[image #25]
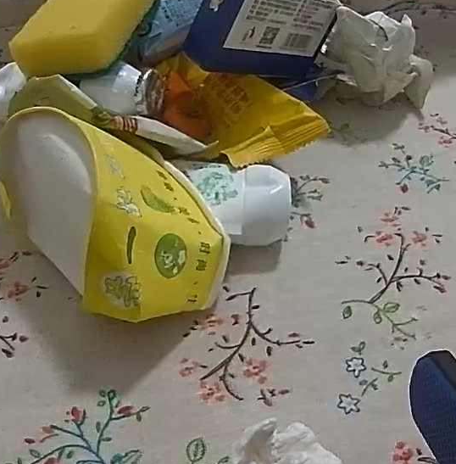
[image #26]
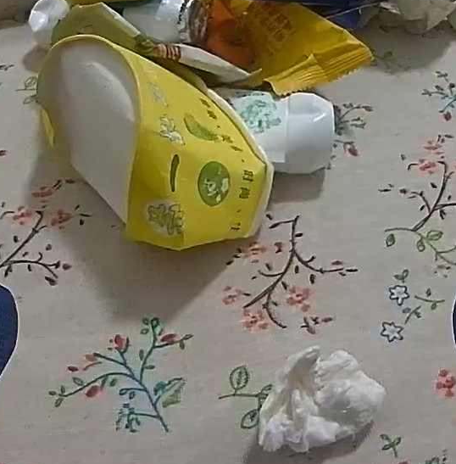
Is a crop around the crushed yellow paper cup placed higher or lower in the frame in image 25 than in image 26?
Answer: lower
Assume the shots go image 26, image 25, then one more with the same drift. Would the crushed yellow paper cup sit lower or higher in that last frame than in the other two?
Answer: lower
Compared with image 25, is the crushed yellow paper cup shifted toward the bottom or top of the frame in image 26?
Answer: top
